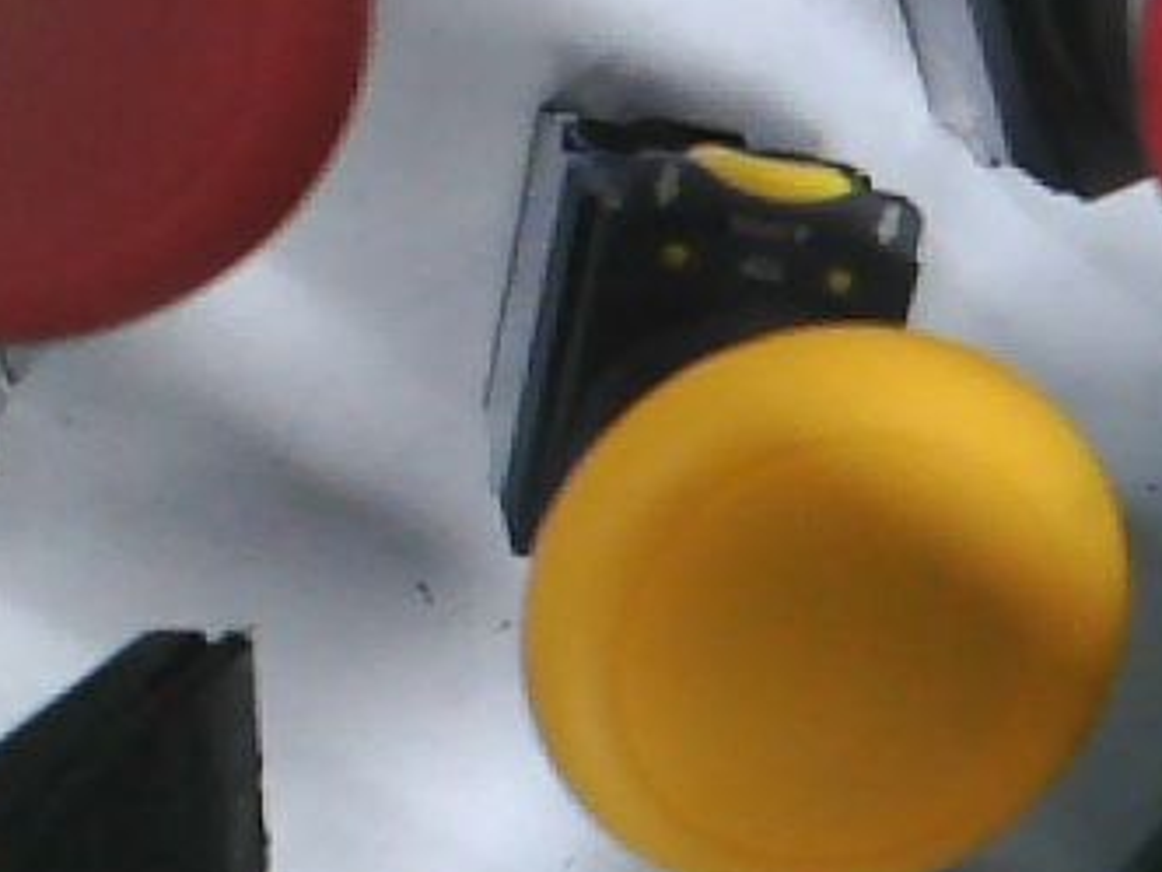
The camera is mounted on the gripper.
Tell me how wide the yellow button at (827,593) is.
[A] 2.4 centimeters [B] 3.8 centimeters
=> [B] 3.8 centimeters
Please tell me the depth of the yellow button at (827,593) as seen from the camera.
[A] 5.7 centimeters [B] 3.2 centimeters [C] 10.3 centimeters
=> [C] 10.3 centimeters
